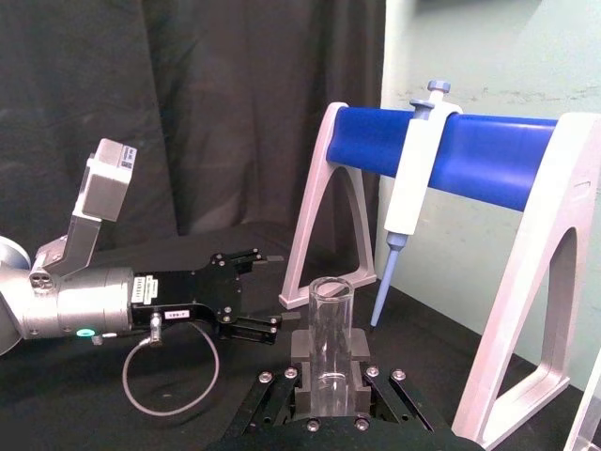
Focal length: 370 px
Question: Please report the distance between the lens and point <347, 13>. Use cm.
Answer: Point <347, 13> is at a depth of 77.3 cm.

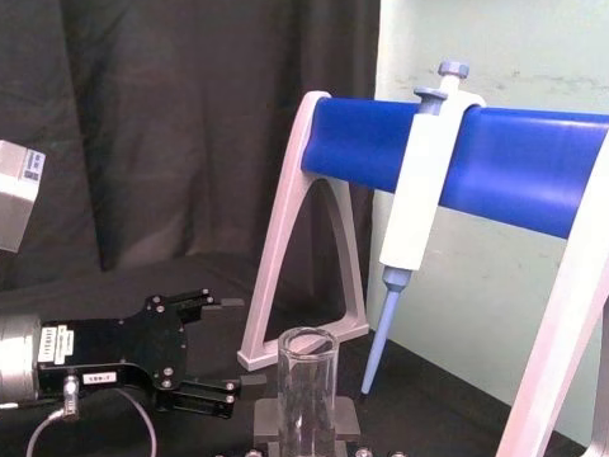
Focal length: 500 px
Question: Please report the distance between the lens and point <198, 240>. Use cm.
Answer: Point <198, 240> is at a depth of 81.7 cm.

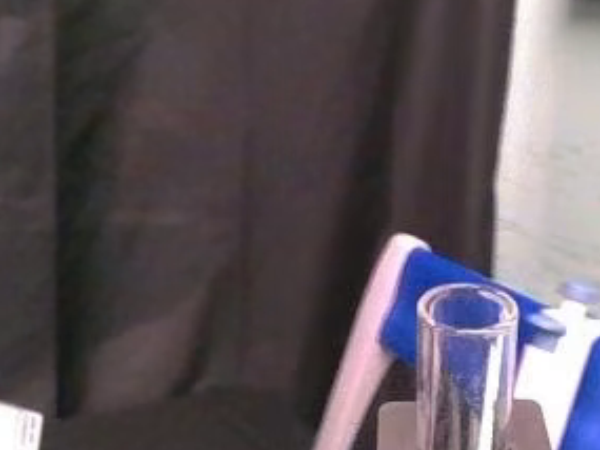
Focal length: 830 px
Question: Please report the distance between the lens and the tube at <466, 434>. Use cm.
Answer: The tube at <466, 434> is at a depth of 13.5 cm.

